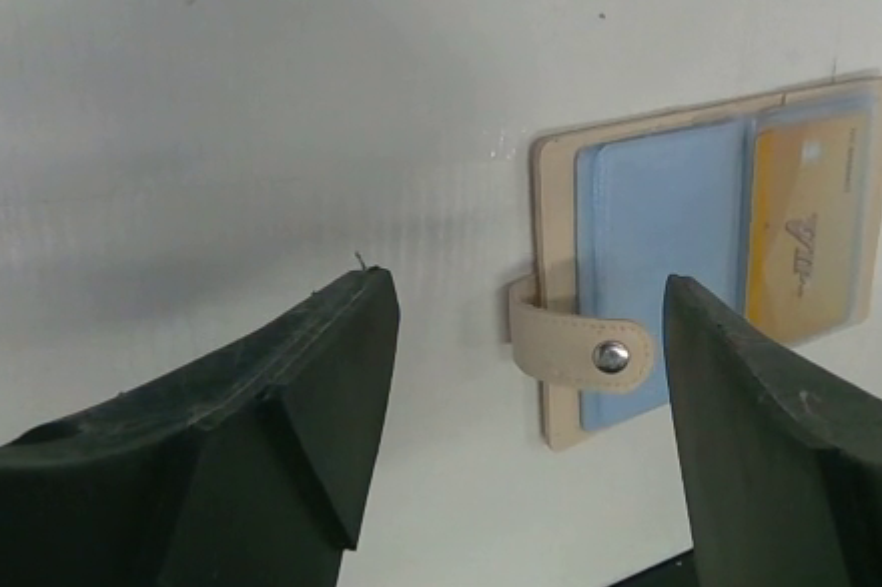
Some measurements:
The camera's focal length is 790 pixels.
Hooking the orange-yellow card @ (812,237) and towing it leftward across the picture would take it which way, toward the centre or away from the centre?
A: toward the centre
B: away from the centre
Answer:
A: toward the centre
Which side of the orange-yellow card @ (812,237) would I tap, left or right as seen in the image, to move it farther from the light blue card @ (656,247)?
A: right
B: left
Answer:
B: left
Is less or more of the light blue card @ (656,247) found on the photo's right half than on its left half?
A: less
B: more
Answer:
B: more
